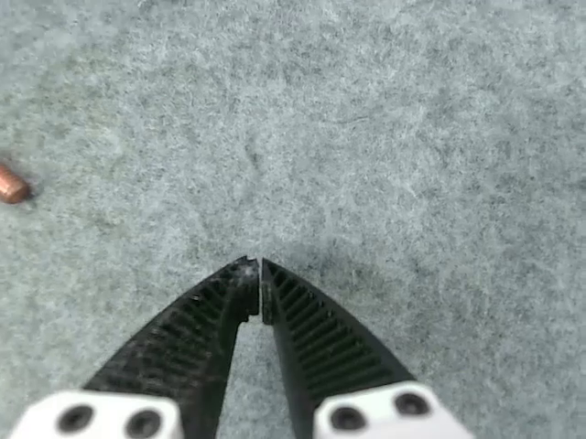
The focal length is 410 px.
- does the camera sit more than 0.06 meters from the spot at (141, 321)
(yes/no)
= yes
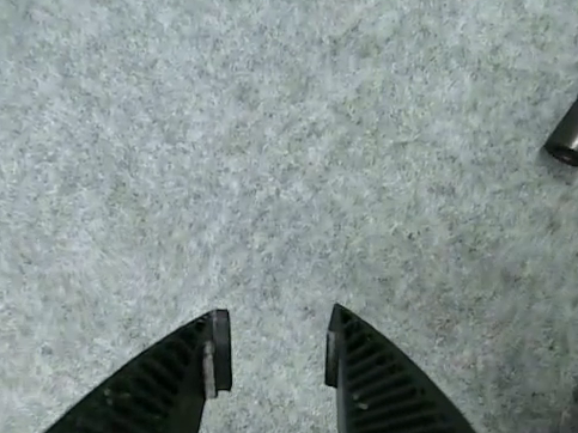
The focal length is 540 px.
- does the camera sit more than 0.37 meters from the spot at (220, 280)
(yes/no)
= no
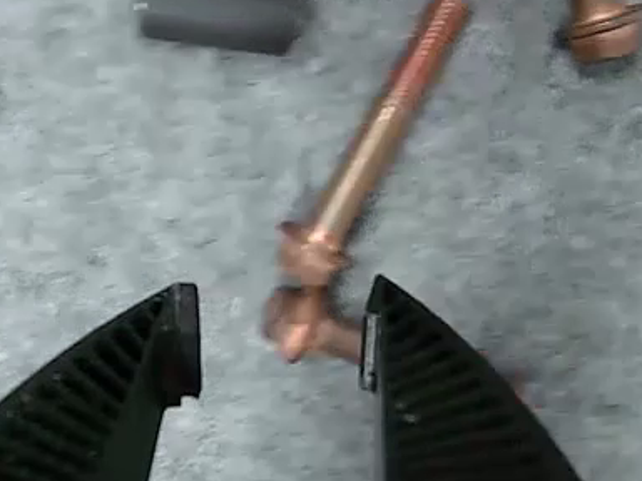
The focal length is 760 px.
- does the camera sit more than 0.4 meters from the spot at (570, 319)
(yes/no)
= no
